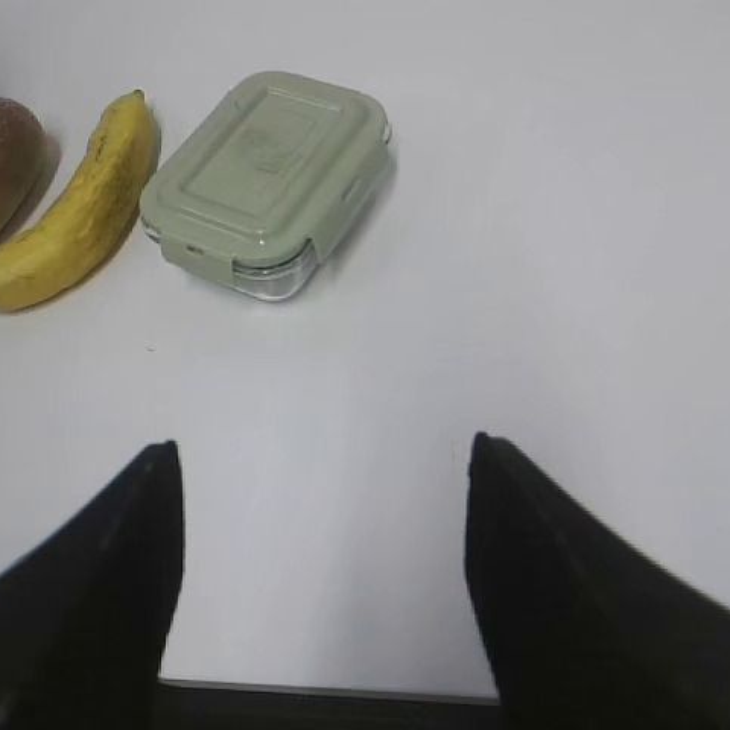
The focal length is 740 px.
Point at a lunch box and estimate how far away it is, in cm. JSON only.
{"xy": [268, 174], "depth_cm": 40.1}
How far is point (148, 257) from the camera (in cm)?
45.3
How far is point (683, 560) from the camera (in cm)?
32.7
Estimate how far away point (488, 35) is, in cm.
55.1
